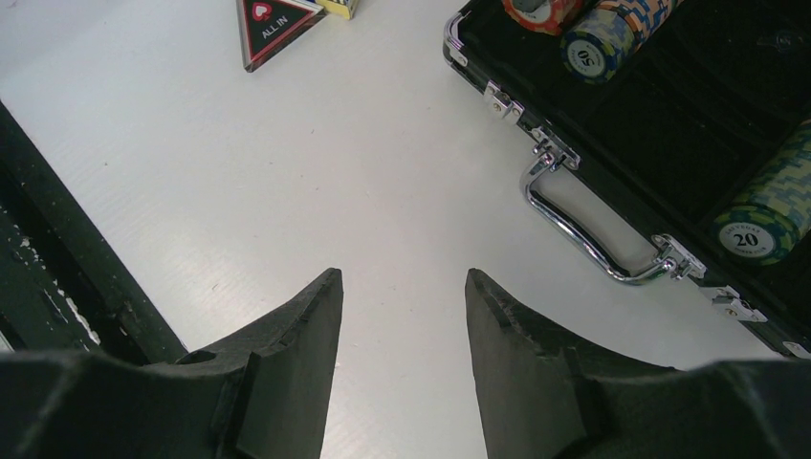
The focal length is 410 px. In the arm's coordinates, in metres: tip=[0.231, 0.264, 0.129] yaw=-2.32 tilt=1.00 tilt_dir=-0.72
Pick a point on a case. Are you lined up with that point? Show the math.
Case: pixel (666, 136)
Going straight down, the gripper lands at: (413, 274)
Gap right in the picture: about 0.167 m
Gap up in the picture: about 0.091 m
Picture right, in the arm's axes = (cos(yaw), sin(yaw)) = (cos(-2.32), sin(-2.32)) = (-0.681, -0.732)
Picture up, in the arm's axes = (-sin(yaw), cos(yaw)) = (0.732, -0.681)
Move = gap right * picture right + gap up * picture up = 0.167 * (-0.681, -0.732) + 0.091 * (0.732, -0.681) = (-0.047, -0.184) m
New position = tip + move = (0.231, 0.264) + (-0.047, -0.184) = (0.184, 0.080) m
Length of the move = sqrt((-0.047)^2 + (-0.184)^2) = 0.190 m
Lined up (within 0.02 m)? 0.190 >= 0.02, so no
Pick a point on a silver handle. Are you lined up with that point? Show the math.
Silver handle: pixel (674, 262)
Going straight down, the gripper lands at: (413, 274)
Gap right in the picture: about 0.152 m
Gap up in the picture: about 0.008 m
Picture right, in the arm's axes = (cos(yaw), sin(yaw)) = (cos(-2.32), sin(-2.32)) = (-0.681, -0.732)
Picture up, in the arm's axes = (-sin(yaw), cos(yaw)) = (0.732, -0.681)
Move = gap right * picture right + gap up * picture up = 0.152 * (-0.681, -0.732) + 0.008 * (0.732, -0.681) = (-0.098, -0.117) m
New position = tip + move = (0.231, 0.264) + (-0.098, -0.117) = (0.133, 0.147) m
Length of the move = sqrt((-0.098)^2 + (-0.117)^2) = 0.153 m
Lined up (within 0.02 m)? 0.153 >= 0.02, so no
